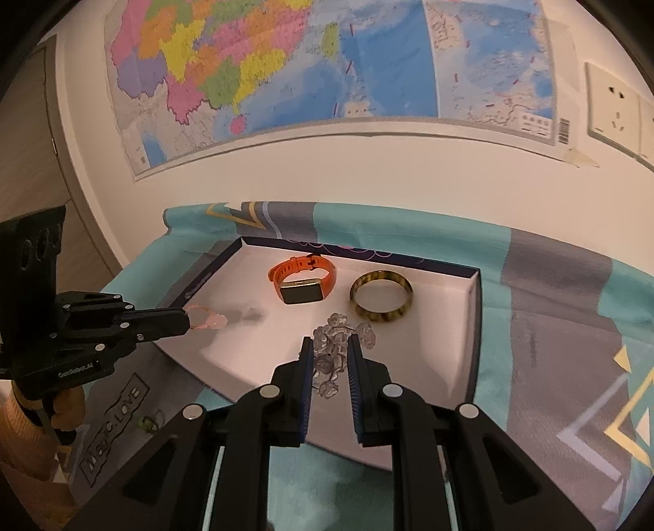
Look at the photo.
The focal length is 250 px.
> what is distance of point x=365, y=482 to the camera
Give it in cm. Leave out the unit.
12.6
> Work out how far the map @ x=286, y=70 is from the camera's viewpoint. Give it in cm. Leave out the unit.
22.3
> How far away does point x=189, y=340 sit from the point where this was shot, in cm? Leave out the unit.
24.0
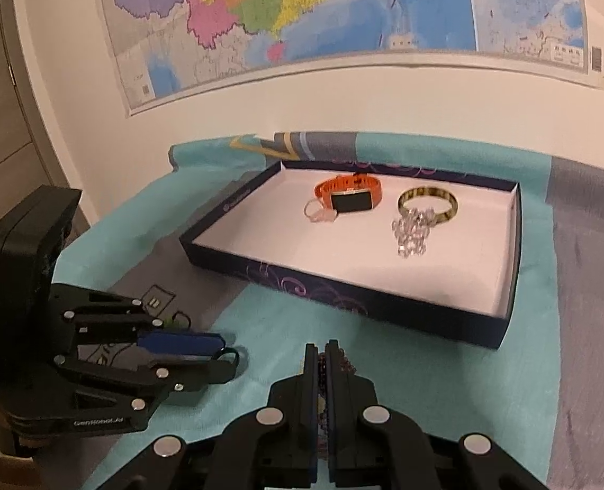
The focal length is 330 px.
> what is distance of the dark box tray @ x=357, y=301 to the camera
Give it in cm. Leave out the unit.
21.8
> Work out how far point x=242, y=200 is from the camera's viewpoint. Give it in cm. Leave out the unit.
38.0
> How far away does the orange smartwatch @ x=349, y=193 sit from the point where this was shot, in cm? Leave out the unit.
32.6
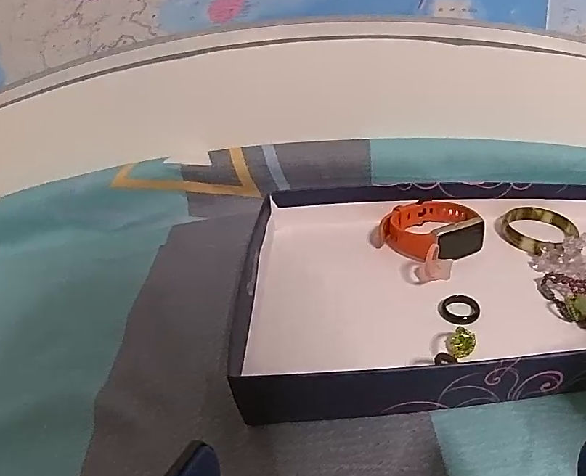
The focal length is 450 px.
> what is distance of point x=104, y=180 to the camera
Give it in cm. Leave out the unit.
40.8
> Work out how far point x=90, y=175 is from the camera's viewpoint. Give it in cm. Leave out the unit.
41.6
> How far away does point x=148, y=323 sit from the point where this was shot, in cm? Leave out the unit.
26.5
